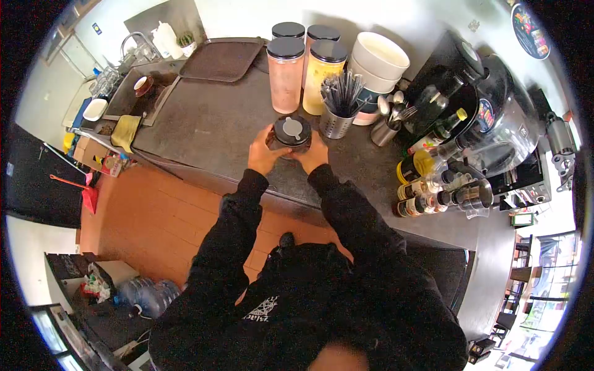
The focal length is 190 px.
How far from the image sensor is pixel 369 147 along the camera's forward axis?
1.862 feet

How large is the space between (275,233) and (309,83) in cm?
105.9

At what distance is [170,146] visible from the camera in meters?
0.55

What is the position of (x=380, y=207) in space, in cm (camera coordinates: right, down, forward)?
(24.5, 4.3, 51.9)

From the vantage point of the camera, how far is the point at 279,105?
53.1 cm

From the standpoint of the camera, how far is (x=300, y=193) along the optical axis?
1.746 ft

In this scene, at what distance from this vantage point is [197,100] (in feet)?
1.91

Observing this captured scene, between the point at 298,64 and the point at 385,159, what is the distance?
38.8 centimetres

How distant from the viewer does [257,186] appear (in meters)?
0.40

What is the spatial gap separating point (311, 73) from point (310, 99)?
0.310ft

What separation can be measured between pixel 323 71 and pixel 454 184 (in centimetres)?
54.1

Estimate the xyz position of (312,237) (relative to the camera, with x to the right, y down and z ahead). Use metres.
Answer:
(0.101, 0.293, 1.225)

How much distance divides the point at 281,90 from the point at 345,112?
0.18 meters

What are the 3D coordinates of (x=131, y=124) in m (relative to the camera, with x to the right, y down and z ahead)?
(-0.732, -0.303, 0.560)

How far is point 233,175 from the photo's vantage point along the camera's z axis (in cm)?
55.0

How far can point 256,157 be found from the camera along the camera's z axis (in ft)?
1.35

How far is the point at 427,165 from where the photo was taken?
46.7 cm
